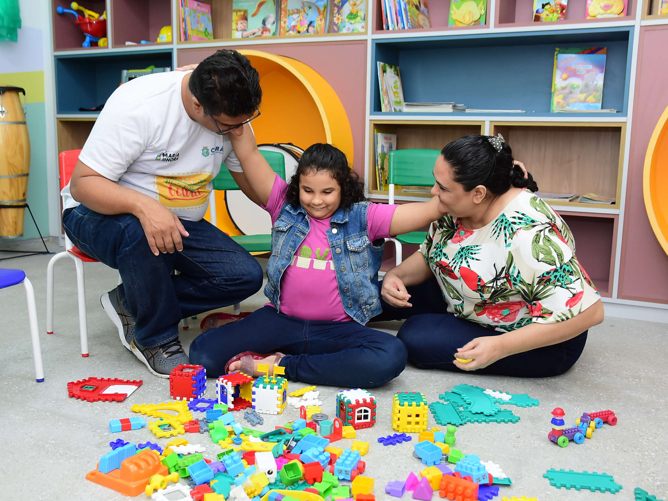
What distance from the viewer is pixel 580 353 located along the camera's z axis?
188 centimetres

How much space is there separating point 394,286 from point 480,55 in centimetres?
170

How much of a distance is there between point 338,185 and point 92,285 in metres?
1.69

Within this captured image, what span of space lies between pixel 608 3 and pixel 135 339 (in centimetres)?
231

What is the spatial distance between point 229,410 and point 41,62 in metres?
3.07

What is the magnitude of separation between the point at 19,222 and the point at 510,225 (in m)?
2.95

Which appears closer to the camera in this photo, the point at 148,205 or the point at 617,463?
the point at 617,463

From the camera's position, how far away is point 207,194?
6.67ft

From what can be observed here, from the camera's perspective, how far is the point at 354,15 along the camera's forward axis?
3128 mm

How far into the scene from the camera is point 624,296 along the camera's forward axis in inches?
102

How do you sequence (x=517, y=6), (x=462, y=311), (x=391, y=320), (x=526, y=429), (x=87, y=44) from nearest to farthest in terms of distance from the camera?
(x=526, y=429) → (x=462, y=311) → (x=391, y=320) → (x=517, y=6) → (x=87, y=44)

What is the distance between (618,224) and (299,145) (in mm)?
1703

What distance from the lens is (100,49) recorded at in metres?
3.56

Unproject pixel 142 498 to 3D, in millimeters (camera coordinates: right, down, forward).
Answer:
(-374, 484, 1203)

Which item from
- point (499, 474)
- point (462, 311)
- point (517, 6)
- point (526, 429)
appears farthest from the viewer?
point (517, 6)

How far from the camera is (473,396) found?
1684 millimetres

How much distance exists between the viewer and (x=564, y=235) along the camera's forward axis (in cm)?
171

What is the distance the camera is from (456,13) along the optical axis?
9.57ft

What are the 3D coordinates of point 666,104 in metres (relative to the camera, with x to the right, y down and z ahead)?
(1.29, -0.57, 2.45)

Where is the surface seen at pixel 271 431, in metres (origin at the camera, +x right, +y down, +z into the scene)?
(-0.15, 0.42, 1.44)

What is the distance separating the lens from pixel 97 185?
5.72 feet

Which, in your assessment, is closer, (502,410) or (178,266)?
(502,410)
